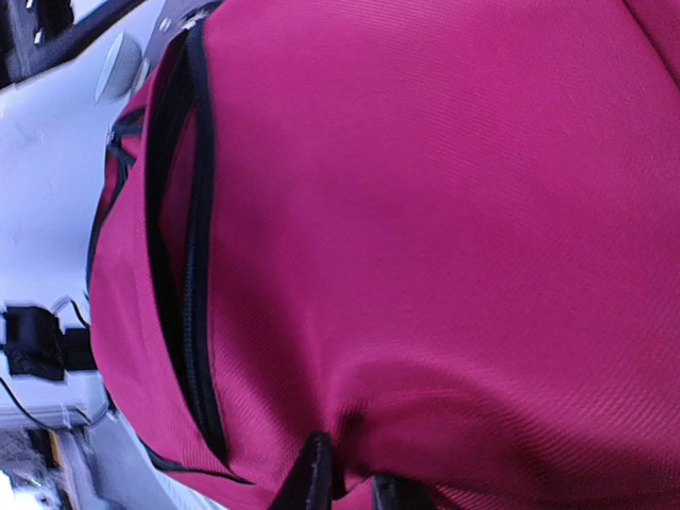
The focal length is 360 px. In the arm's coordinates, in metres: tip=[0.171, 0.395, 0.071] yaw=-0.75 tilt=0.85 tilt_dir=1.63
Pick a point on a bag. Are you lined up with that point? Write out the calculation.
Bag: at (386, 278)
Spot straight below the gripper: (351, 445)
Offset right in the picture ≈ 0.014 m
Offset up in the picture ≈ 0.047 m
Picture right, in the arm's axes = (cos(yaw), sin(yaw)) = (cos(-0.75), sin(-0.75)) = (0.732, -0.682)
Picture up, in the arm's axes = (-sin(yaw), cos(yaw)) = (0.682, 0.732)
Move = offset right · picture right + offset up · picture up = 0.014 · (0.732, -0.682) + 0.047 · (0.682, 0.732) = (0.042, 0.025) m
New position = tip + move = (0.171, 0.395) + (0.042, 0.025) = (0.213, 0.420) m
Length of the move = √(0.042² + 0.025²) = 0.049 m
Lined up (within 0.02 m)? 0.049 ≥ 0.02, so no
